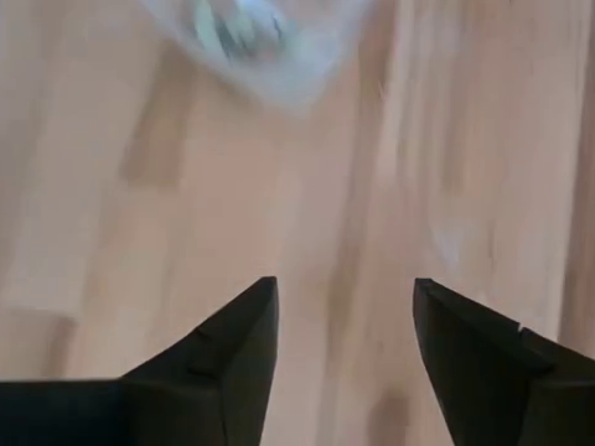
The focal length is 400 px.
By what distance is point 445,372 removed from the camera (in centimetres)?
8.4

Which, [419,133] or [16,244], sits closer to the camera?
[419,133]

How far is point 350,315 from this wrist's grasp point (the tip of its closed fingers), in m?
0.075

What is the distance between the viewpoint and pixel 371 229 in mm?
183

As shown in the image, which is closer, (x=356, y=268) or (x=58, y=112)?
(x=356, y=268)

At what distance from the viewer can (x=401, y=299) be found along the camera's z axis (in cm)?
17.7

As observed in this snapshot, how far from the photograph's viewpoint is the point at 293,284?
0.185 m

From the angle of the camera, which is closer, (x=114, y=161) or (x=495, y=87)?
(x=495, y=87)

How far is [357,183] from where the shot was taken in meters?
0.186

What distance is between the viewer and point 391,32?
193mm

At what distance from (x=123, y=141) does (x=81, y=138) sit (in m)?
0.024

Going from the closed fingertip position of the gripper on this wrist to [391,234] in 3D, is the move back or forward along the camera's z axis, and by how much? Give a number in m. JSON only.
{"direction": "forward", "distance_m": 0.073}

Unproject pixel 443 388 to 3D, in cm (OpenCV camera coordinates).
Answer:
(3.2, 3.6, 8.5)

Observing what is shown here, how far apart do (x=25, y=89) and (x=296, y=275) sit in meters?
0.178

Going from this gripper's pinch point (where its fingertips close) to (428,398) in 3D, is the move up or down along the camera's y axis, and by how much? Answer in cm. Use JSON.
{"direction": "down", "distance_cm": 5.7}

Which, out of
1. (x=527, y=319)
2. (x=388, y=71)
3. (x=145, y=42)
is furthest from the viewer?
(x=145, y=42)

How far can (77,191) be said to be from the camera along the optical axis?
0.680ft

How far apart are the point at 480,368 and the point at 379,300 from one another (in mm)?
109

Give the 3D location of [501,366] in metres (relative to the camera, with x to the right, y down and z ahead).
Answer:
(0.033, 0.023, 0.063)

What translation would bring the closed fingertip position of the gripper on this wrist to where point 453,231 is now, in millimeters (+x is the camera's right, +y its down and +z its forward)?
(55, -15, 69)

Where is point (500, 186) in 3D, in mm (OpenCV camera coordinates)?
(92, -17, 177)

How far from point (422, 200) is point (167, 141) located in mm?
127

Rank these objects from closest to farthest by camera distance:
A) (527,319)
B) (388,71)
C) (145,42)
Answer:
(527,319)
(388,71)
(145,42)

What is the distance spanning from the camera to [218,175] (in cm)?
19.7

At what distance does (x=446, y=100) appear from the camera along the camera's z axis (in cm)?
18.5

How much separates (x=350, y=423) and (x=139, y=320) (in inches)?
4.27

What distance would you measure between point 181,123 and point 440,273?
14.5 centimetres
